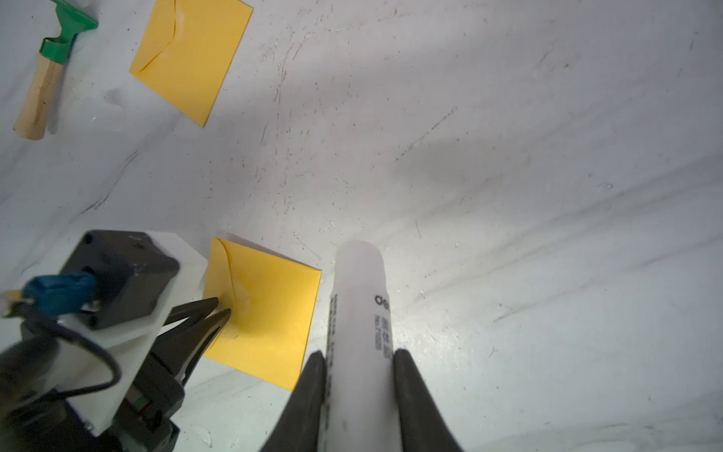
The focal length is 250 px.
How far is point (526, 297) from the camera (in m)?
0.179
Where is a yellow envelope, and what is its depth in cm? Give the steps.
Location: (267, 287)
Edge pixels: (242, 371), (267, 254)
Span in pixels = √((267 − 242)² + (371 − 254)²) = 120 px
Real span ≈ 11.4 cm
Distance = focal length × real span / span in pixels = 250 × 11.4 / 120 = 23.8 cm
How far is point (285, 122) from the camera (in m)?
0.222
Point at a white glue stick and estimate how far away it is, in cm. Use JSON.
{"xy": [360, 411], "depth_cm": 6.8}
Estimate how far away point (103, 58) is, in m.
0.277
